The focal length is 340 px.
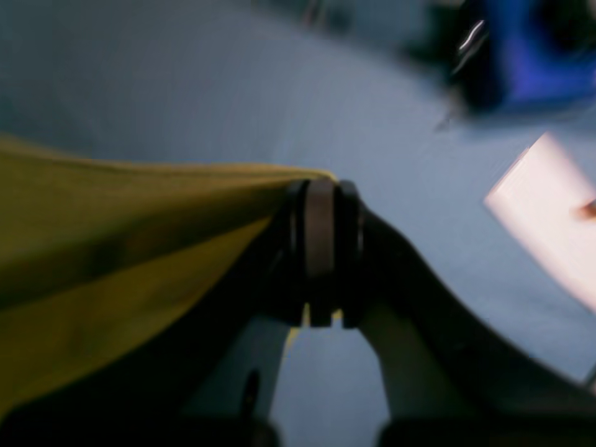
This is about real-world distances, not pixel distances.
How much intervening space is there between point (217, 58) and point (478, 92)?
0.719 ft

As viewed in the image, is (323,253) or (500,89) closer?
(323,253)

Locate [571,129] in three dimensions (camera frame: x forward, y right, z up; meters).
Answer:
(0.303, 0.265, 0.091)

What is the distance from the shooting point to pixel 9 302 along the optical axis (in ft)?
0.678

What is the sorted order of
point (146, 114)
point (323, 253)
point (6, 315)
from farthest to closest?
point (146, 114) → point (6, 315) → point (323, 253)

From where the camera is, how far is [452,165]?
0.279m

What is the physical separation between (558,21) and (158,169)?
0.331 metres

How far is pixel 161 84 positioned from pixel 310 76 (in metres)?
0.112

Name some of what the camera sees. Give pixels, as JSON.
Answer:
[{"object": "t-shirt", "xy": [57, 248]}]

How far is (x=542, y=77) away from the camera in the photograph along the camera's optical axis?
0.260 m

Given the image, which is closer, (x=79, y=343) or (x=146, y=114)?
(x=79, y=343)

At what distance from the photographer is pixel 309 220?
9.4 centimetres

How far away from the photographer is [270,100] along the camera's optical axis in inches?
10.48

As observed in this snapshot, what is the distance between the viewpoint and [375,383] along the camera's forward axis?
240 mm

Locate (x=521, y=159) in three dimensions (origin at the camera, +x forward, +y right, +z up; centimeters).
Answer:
(29.0, 20.3, 5.8)

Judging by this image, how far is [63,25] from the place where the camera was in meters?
0.252

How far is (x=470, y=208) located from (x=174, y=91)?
24.9 cm

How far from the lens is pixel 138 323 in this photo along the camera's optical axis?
21.2 cm
